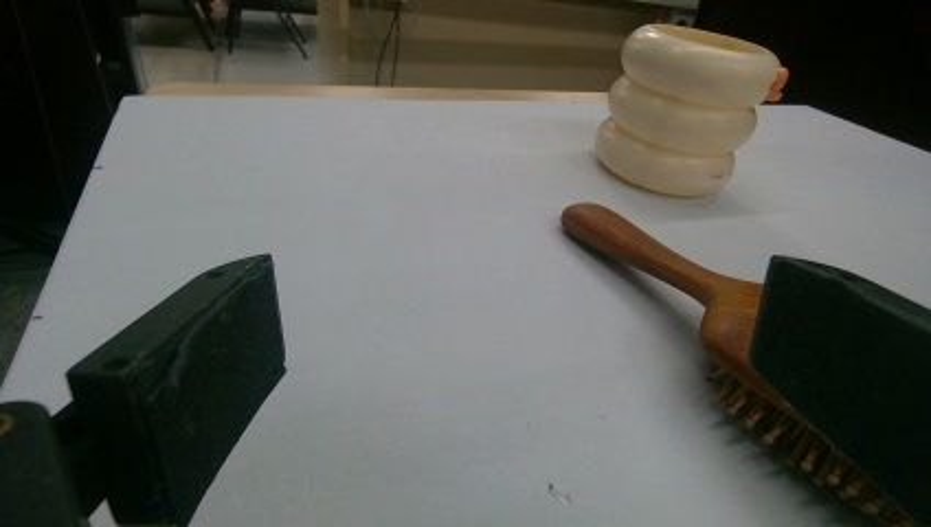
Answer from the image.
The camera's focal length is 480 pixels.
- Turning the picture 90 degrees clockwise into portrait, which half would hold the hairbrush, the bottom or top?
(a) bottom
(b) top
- (a) bottom
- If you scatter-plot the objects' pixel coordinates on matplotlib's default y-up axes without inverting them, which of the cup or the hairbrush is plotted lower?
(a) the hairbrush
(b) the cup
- (b) the cup
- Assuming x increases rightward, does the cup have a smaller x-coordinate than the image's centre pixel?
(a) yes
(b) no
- (b) no
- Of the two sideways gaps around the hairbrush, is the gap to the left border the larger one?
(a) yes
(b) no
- (a) yes
